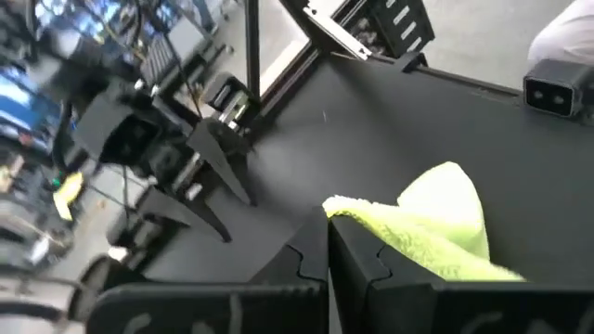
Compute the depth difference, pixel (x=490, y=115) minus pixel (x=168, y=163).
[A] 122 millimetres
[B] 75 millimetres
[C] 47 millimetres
[B] 75 millimetres

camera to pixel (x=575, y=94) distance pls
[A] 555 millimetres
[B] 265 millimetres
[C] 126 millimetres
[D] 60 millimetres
[B] 265 millimetres

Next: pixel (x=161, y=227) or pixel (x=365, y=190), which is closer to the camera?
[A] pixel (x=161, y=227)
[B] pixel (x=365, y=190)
[B] pixel (x=365, y=190)

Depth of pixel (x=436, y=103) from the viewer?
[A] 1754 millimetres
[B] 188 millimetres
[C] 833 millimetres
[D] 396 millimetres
[D] 396 millimetres

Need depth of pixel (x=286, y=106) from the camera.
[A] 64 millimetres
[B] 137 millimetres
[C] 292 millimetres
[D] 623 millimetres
[D] 623 millimetres

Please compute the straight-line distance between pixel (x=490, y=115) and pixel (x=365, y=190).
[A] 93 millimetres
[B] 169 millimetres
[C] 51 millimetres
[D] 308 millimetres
[B] 169 millimetres

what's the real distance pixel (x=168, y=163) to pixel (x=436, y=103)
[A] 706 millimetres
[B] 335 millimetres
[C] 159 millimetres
[B] 335 millimetres

